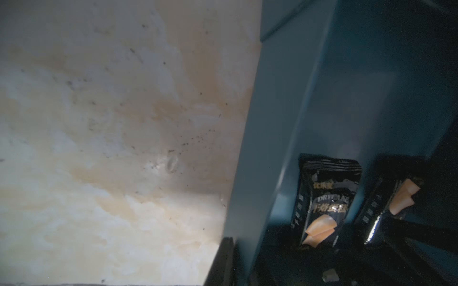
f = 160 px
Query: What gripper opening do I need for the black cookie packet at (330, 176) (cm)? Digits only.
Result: 4
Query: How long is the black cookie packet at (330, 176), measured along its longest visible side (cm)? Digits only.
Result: 7
